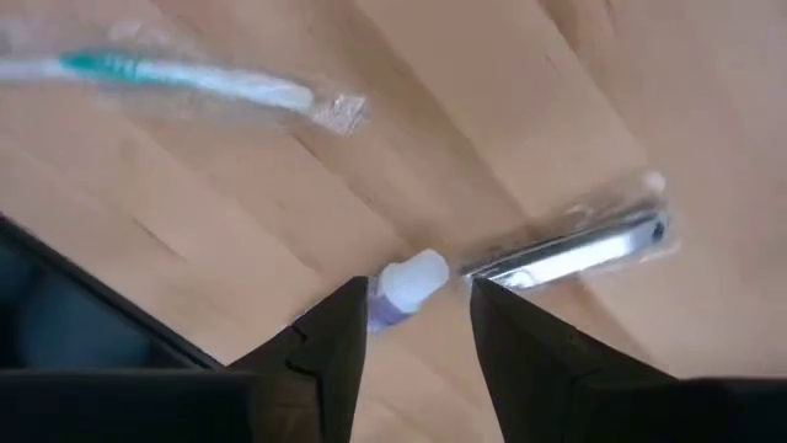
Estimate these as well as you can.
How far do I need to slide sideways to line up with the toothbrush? 11.9 centimeters to the left
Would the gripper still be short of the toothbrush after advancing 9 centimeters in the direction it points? nope
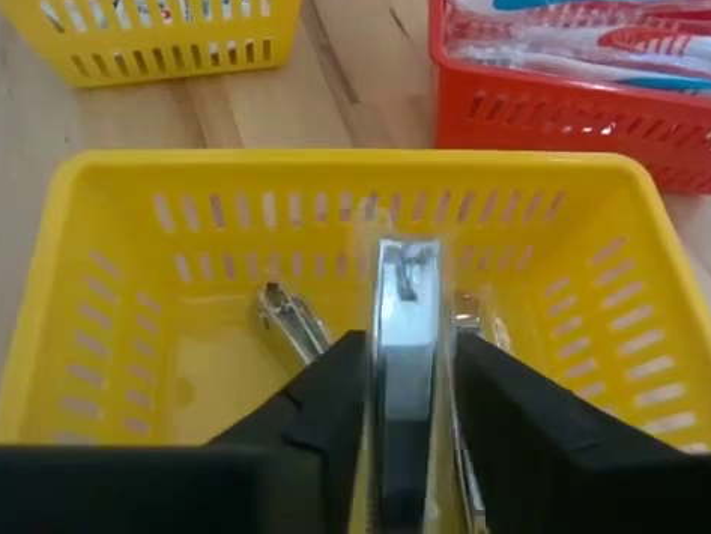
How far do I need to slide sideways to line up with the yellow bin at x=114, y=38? 10.4 centimeters to the left
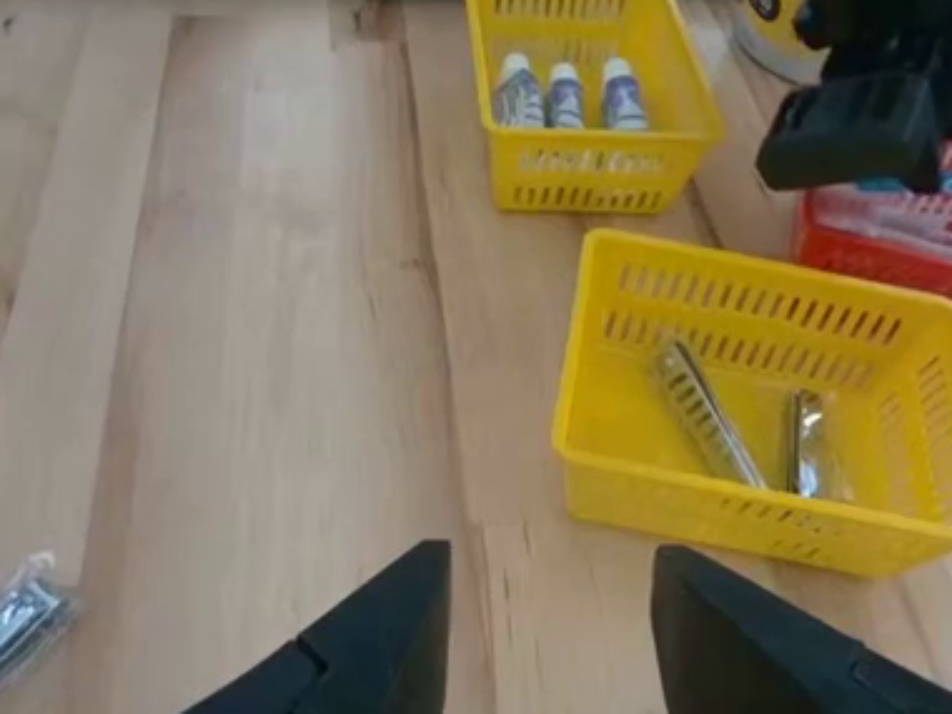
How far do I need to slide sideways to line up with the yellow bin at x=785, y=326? 11.2 centimeters to the right
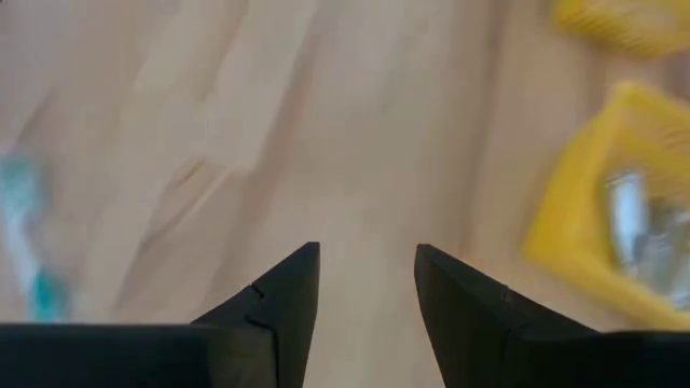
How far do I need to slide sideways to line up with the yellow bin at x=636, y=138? 17.6 centimeters to the right
